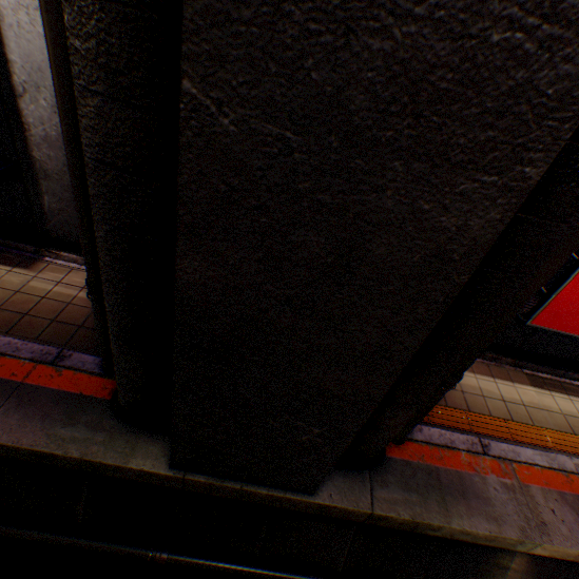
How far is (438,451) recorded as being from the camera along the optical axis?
4.34m

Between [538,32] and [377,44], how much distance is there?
530 millimetres

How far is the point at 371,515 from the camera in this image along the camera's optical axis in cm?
373

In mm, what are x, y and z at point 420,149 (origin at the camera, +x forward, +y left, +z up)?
(1345, -540, 579)

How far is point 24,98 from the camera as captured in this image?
3.97m

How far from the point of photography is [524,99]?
120 centimetres

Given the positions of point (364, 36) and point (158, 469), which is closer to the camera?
point (364, 36)

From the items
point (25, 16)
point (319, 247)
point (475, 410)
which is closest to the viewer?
point (319, 247)

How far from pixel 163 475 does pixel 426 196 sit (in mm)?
3620

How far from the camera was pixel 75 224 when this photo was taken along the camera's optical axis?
5.03 metres

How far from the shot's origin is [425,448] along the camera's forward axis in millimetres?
4333

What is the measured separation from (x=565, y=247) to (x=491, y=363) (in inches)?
160

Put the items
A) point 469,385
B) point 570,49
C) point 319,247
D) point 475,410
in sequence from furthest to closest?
point 469,385 > point 475,410 > point 319,247 > point 570,49

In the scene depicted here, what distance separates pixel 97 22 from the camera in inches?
59.9

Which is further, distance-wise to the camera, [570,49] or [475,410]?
[475,410]

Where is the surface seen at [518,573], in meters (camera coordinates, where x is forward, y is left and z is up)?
(4.19, -2.81, -3.45)

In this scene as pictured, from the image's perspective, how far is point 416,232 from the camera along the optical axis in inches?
62.5

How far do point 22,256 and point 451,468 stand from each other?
22.0 ft

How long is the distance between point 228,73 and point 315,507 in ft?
13.3

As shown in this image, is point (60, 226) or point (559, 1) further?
point (60, 226)

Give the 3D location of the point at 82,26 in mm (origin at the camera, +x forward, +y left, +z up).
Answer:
(1556, 962, 1233)

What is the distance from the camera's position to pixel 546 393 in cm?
554

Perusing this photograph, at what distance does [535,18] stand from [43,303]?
5.59 meters
